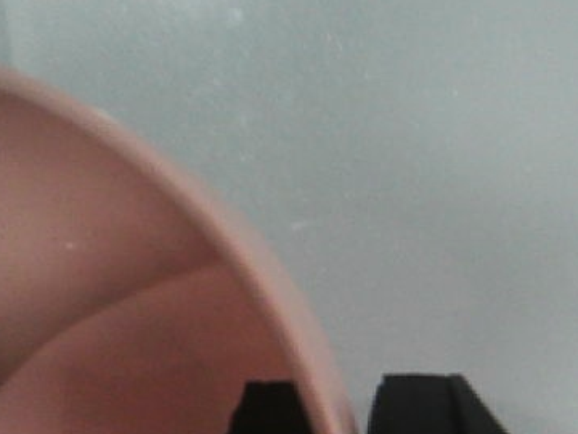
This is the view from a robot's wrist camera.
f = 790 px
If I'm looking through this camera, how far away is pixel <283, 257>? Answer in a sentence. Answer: The estimated depth of pixel <283, 257> from the camera is 24.7 cm.
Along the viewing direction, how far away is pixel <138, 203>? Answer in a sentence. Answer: The distance from the camera to pixel <138, 203> is 14.7 cm.
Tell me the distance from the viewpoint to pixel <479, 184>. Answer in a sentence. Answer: Pixel <479, 184> sits 23.8 cm from the camera.
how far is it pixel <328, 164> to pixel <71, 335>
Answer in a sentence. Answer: Going straight from pixel <328, 164> to pixel <71, 335> covers 10.9 cm.
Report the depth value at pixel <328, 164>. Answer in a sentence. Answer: From where the picture was taken, pixel <328, 164> is about 25.0 cm away.
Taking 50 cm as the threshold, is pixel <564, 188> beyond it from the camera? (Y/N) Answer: N
